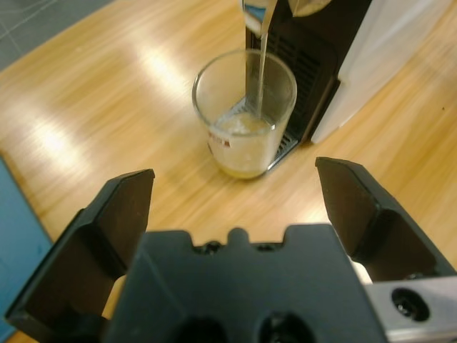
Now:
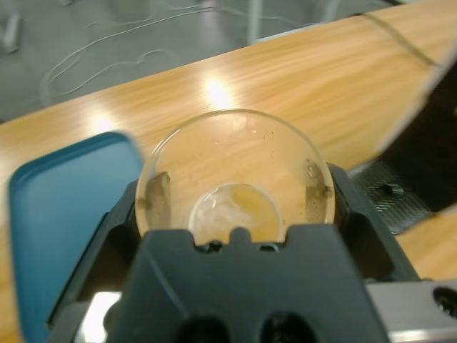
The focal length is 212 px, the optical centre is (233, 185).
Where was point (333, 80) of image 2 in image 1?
[208, 21]
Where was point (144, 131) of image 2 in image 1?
[7, 132]
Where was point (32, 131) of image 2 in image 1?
out of view
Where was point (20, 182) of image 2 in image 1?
out of view
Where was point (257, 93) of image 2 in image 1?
[126, 55]
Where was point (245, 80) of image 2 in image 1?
[112, 43]
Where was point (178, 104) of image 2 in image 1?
[39, 92]
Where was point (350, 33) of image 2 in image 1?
out of view
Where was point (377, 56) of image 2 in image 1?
out of view
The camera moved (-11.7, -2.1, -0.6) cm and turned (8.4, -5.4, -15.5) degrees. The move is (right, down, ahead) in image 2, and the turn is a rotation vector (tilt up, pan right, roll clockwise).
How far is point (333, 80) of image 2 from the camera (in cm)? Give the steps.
In image 1: (208, 21)
Lens distortion: small
With the camera's turn undone = (208, 21) rotated by (-8.4, 5.4, 15.5) degrees = (266, 67)
Parallax in x = 266 − 333 = -67 px
Pixels from centre = 266 − 233 = 33 px
Depth = (focal length × move right − pixels from centre × move ahead) / parallax = (212 × (-11.7) − 33 × (-0.6)) / (-67) = (-2480.4 − (-19.8)) / (-67) = -2460.6 / (-67) = 36.7 cm
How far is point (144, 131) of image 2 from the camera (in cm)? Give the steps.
In image 1: (7, 132)
Lens distortion: too large to triangulate
Depth by eye ≈ 31.8 cm
